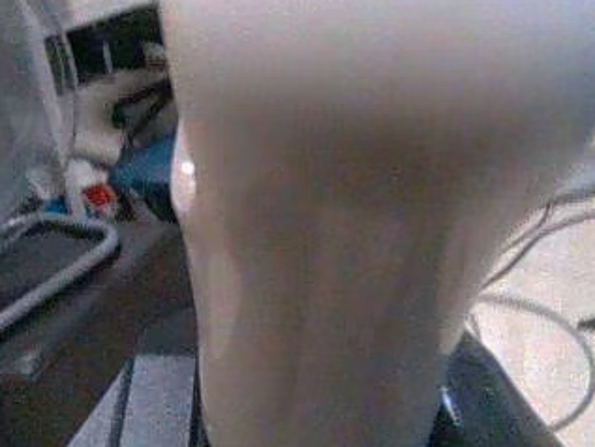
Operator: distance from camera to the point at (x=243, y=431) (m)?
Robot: Approximately 0.06 meters.
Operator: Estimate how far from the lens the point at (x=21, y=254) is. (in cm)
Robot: The camera is 101 centimeters from the point at (x=21, y=254).
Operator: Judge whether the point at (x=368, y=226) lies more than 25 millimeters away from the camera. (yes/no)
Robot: Yes
